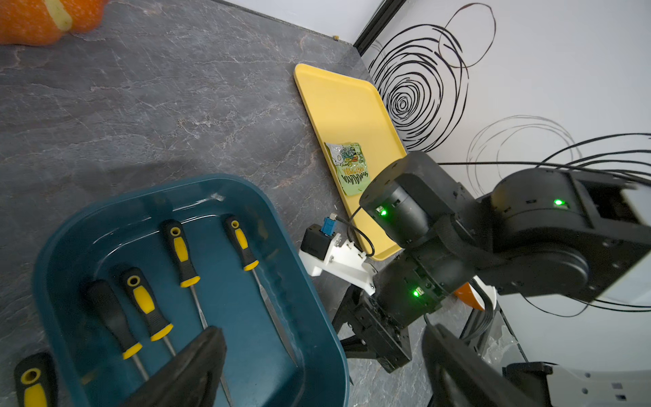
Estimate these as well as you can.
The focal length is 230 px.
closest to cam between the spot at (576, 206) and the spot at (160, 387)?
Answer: The spot at (160, 387).
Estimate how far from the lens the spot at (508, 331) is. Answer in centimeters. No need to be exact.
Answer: About 58 centimetres.
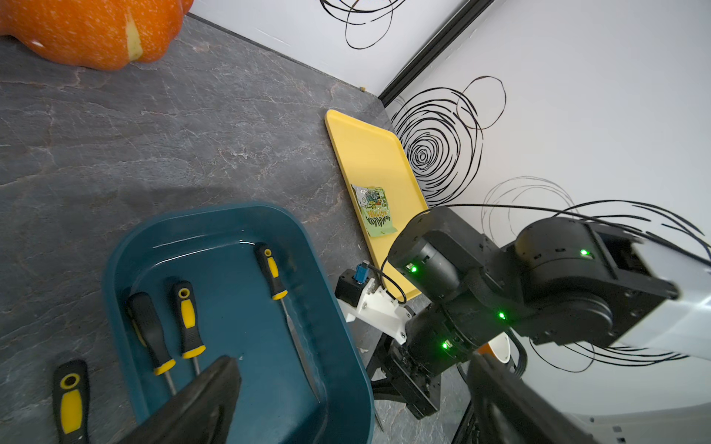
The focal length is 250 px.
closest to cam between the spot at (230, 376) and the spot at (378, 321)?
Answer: The spot at (230, 376).
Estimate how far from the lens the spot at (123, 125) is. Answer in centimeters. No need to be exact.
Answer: About 25 centimetres.
